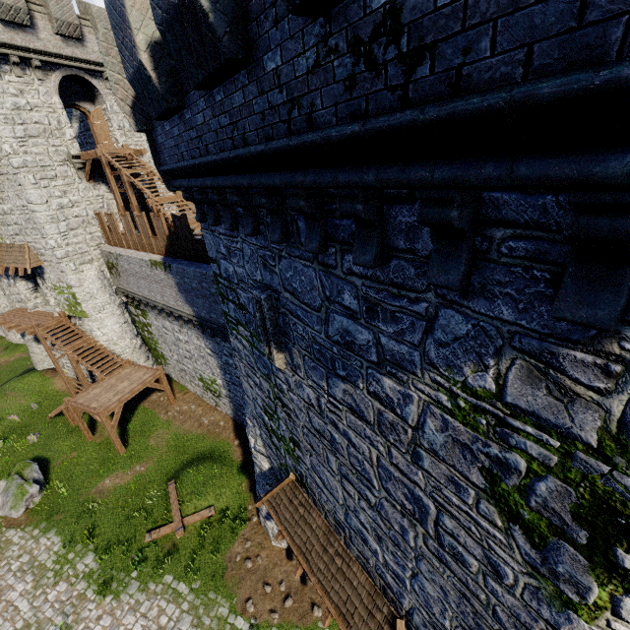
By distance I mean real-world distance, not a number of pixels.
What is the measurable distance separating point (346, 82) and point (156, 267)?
16.1 meters

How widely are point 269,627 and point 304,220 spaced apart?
13.8 m

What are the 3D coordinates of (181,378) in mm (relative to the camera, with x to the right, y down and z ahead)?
(-9488, 4516, 22406)

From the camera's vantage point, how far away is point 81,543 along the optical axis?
13906mm

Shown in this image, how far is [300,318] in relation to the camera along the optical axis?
562cm

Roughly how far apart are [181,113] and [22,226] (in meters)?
20.4

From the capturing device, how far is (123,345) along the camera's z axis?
21734 millimetres

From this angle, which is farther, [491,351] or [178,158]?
[178,158]

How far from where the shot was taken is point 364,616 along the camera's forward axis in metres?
6.93

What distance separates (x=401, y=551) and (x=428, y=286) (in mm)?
5082

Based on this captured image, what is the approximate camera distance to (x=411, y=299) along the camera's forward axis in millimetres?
3350

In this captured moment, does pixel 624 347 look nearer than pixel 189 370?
Yes

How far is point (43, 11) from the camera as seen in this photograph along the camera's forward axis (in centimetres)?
1655

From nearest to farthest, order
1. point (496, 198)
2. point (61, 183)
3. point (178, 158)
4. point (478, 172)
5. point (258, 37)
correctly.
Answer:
point (478, 172)
point (496, 198)
point (258, 37)
point (178, 158)
point (61, 183)

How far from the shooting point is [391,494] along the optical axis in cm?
514

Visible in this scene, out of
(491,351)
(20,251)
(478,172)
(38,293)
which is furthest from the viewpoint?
(38,293)

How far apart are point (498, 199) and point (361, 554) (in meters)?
7.97

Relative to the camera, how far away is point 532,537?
314 centimetres

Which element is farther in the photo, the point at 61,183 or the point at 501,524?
the point at 61,183

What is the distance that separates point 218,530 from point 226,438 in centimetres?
512

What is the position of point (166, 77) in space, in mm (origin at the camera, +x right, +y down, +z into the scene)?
(-2368, -3800, 5035)

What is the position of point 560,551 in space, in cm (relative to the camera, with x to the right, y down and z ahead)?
(228, 220, 293)

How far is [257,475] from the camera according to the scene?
1284 centimetres
